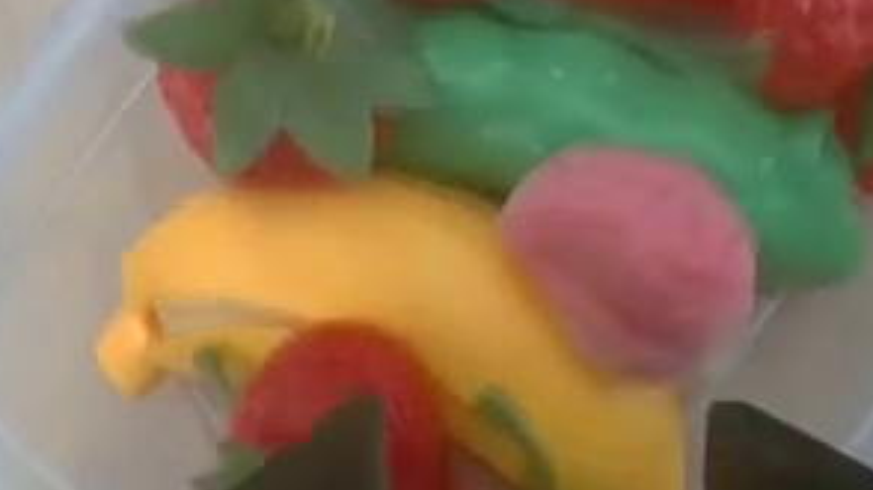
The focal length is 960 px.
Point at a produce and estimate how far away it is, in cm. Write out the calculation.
Location: (527, 224)
Opposite edges: (546, 165), (721, 339)
Size in pixels = sqrt((721 - 546)^2 + (339 - 165)^2) = 247 px
Physical size ≈ 3.2 cm
Distance = focal length * physical size / size in pixels = 960 * 3.2 / 247 = 12.4 cm
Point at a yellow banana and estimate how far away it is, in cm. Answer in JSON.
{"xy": [393, 328], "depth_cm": 13.0}
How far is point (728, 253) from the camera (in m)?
0.12
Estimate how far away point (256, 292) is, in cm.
13.7
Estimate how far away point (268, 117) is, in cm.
12.1
